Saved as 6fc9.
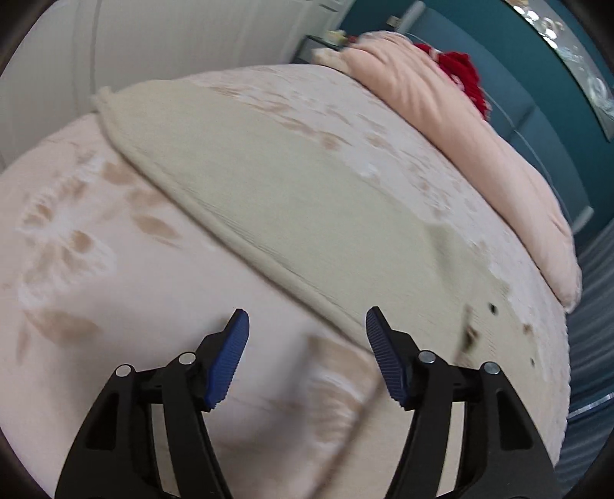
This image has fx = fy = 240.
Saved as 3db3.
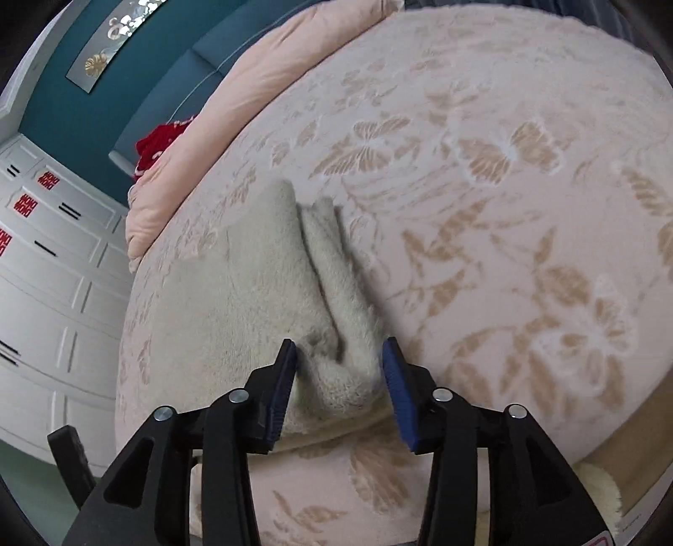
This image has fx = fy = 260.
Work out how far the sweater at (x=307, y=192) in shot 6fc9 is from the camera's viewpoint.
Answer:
20.5 centimetres.
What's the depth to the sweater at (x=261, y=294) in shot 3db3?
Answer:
18.1 centimetres.
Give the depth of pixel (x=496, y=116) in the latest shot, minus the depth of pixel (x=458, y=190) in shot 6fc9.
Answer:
-23.8 centimetres.
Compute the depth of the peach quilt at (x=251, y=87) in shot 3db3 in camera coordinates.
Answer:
74.9 centimetres.
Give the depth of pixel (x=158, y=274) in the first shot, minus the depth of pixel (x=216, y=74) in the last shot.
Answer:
-101.9 centimetres.
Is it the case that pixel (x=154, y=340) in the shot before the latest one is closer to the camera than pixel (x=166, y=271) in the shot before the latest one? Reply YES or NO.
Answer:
YES.
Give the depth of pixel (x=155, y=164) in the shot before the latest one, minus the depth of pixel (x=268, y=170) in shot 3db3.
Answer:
-28.9 centimetres.
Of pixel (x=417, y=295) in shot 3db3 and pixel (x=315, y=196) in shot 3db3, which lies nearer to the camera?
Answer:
Pixel (x=417, y=295) in shot 3db3.
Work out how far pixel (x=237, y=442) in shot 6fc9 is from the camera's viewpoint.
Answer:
9.1 centimetres.
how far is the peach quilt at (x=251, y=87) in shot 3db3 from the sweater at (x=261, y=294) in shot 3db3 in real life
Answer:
98.0 centimetres.
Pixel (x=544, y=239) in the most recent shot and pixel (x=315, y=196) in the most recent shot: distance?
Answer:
24.7 centimetres.
